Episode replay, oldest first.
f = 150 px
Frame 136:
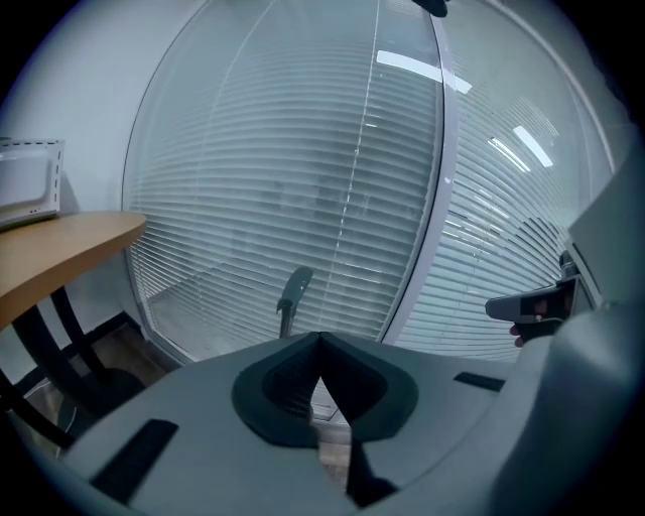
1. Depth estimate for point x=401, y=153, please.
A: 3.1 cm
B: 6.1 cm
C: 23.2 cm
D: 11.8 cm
C: 23.2 cm
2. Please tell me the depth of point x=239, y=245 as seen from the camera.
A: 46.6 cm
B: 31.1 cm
B: 31.1 cm
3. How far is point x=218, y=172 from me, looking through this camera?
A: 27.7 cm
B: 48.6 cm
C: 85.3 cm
A: 27.7 cm
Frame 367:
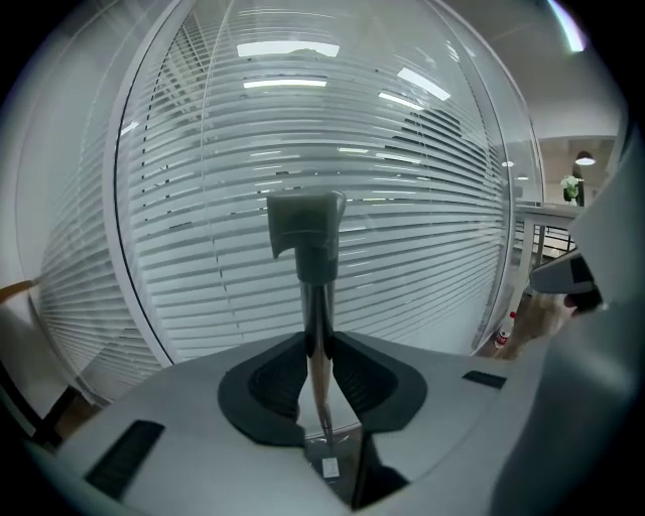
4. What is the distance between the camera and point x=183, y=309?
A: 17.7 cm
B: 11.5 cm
A: 17.7 cm
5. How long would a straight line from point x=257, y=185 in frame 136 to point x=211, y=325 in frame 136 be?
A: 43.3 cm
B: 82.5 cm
A: 43.3 cm
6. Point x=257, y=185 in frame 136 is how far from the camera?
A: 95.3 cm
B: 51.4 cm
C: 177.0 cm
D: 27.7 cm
D: 27.7 cm
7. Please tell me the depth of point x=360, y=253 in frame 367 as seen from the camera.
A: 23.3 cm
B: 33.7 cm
A: 23.3 cm
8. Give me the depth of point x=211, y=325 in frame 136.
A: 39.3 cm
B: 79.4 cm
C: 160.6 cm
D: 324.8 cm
A: 39.3 cm
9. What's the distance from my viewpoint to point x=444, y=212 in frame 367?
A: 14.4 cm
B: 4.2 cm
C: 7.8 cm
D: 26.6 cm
D: 26.6 cm
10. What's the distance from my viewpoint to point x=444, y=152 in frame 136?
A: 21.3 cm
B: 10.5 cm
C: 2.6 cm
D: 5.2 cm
A: 21.3 cm
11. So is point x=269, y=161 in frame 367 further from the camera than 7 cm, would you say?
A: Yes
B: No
A: Yes
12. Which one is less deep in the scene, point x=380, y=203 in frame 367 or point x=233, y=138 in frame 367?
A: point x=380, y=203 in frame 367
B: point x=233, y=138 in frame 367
B: point x=233, y=138 in frame 367
